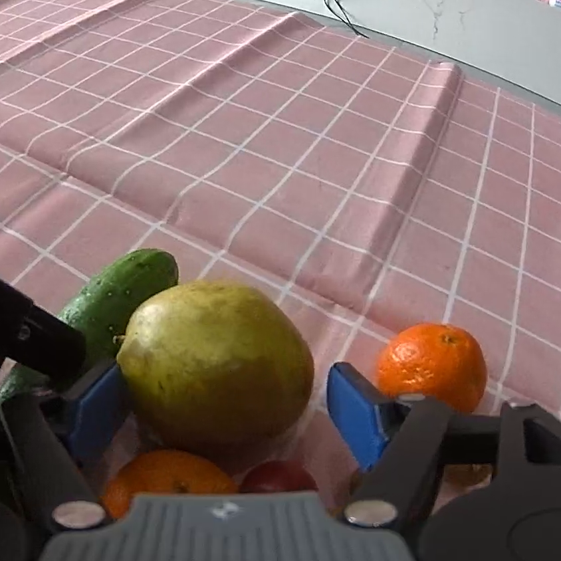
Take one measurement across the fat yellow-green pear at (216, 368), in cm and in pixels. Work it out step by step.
Real span ≈ 4.9 cm
Edges: (195, 281), (235, 444)
Apparent span = √((235 - 195)² + (444 - 281)²) = 168 px
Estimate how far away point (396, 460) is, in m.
0.07
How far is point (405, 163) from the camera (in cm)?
31.3
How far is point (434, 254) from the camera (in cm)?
26.2
